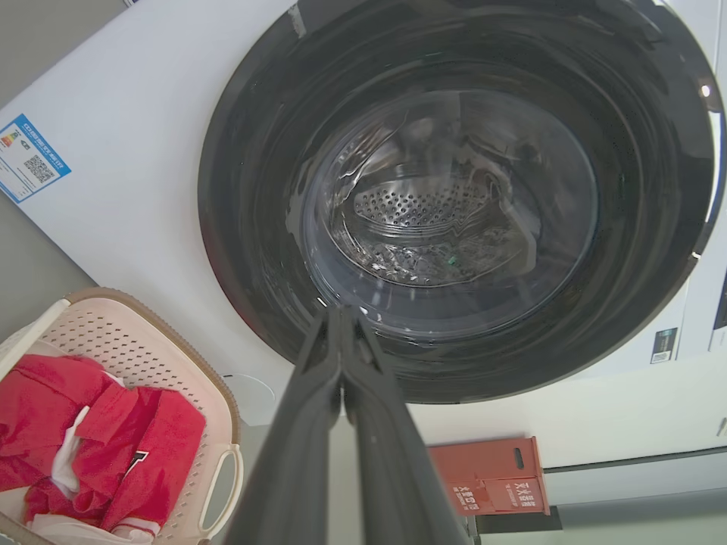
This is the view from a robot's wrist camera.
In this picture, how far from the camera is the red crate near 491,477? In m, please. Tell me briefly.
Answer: That's 1.279m.
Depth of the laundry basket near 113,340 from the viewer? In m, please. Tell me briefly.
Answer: 0.412m or so.
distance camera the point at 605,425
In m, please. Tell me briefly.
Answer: 1.258m from the camera.
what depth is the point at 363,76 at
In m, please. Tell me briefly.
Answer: The point at 363,76 sits about 0.281m away.
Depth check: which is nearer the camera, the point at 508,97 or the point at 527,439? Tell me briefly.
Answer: The point at 508,97 is nearer the lens.
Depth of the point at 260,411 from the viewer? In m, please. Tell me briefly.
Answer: Looks like 0.654m.
